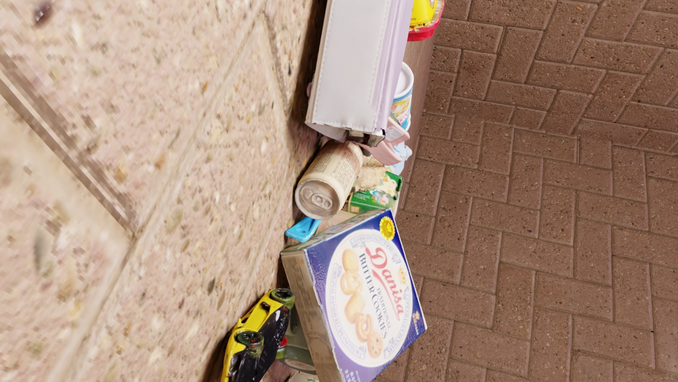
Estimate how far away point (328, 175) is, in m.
0.565
